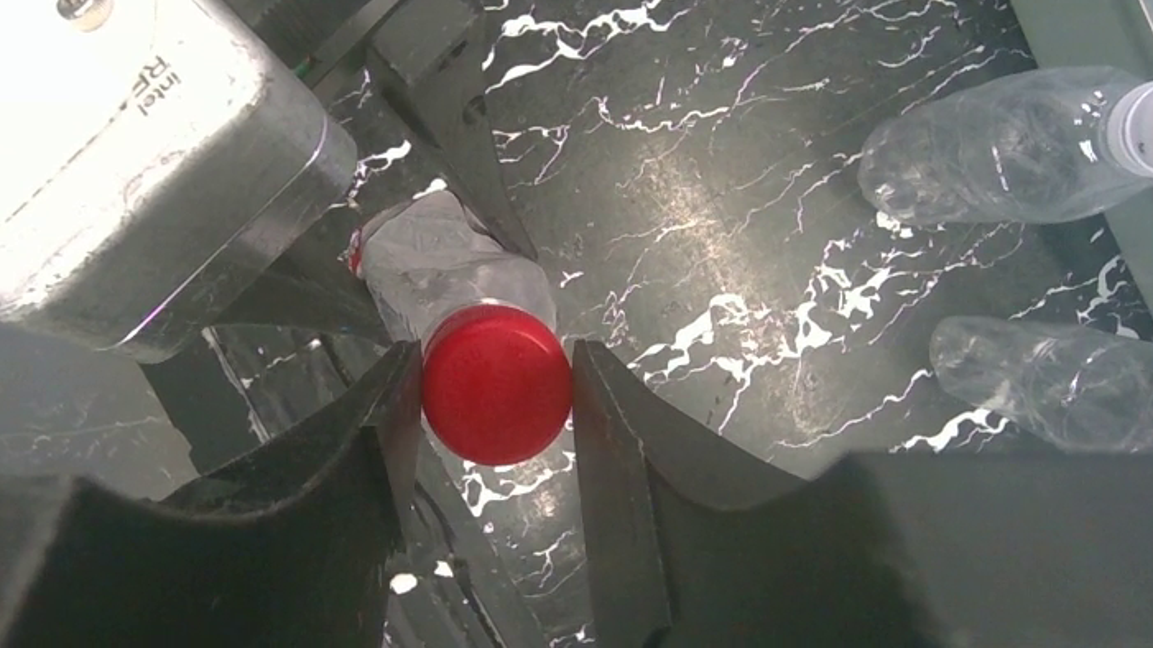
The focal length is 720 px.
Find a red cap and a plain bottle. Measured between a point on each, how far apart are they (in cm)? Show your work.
Red cap: pixel (499, 384), depth ≈ 14.2 cm
Plain bottle: pixel (1032, 150), depth ≈ 26.9 cm
Difference across the image ≈ 21.3 cm
Depth difference = 26.9 − 14.2 = 12.7 cm
Distance = √(difference across the image² + depth difference²) = √(21.3² + 12.7²) = 24.8 cm
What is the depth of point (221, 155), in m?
0.076
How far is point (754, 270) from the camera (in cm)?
43.6
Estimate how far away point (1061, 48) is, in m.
0.380
